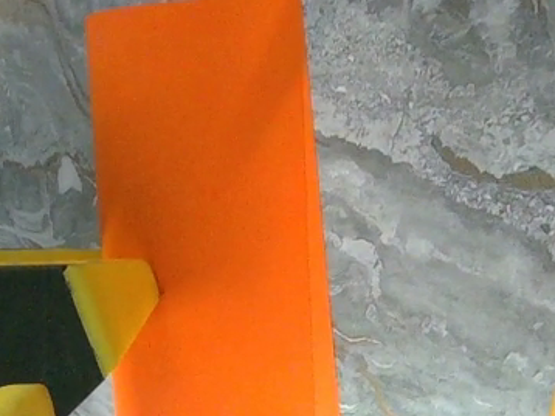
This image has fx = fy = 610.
**Does the hand's line of travel pass the orange paper located at <227, 396> at a distance of 0.04m or less? (yes/no)**
No

**In the direction the gripper is pointing, how far off is the orange paper located at <227, 396>? Round it.**
0.09m

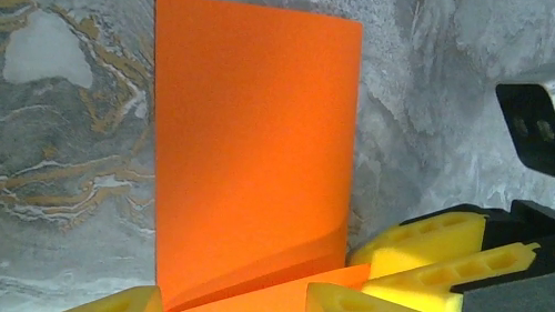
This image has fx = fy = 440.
**Does the hand's line of travel pass the orange paper located at <258, 81> at a distance of 0.011m or less? (yes/no)**
No

**In the direction the gripper is pointing, how far off is the orange paper located at <258, 81>? Round it.**
0.08m

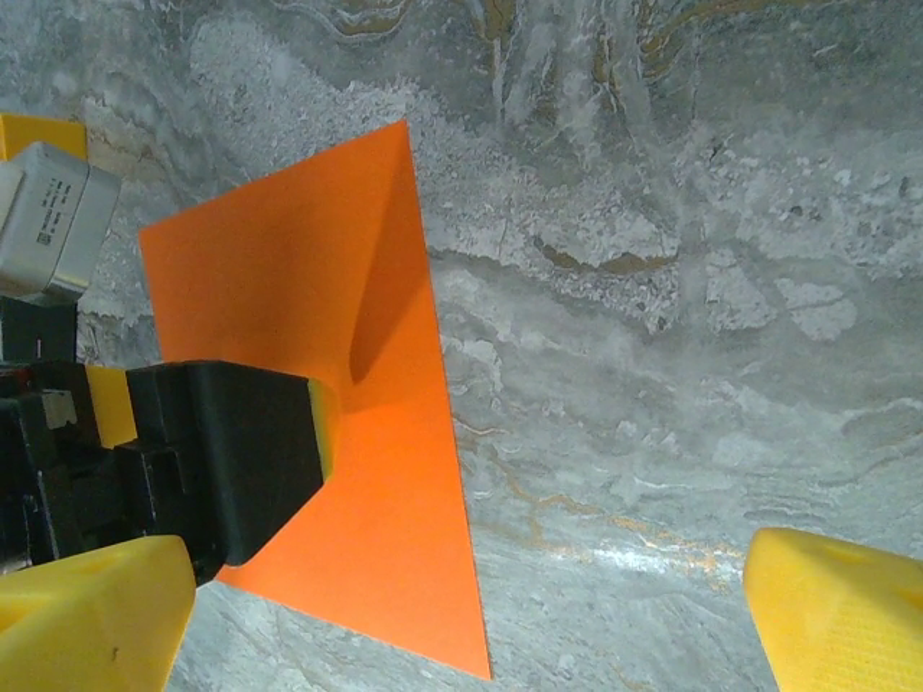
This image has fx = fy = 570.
**In the direction the gripper is pointing, how far off is the orange paper located at <296, 274>? Round it.**
0.15m

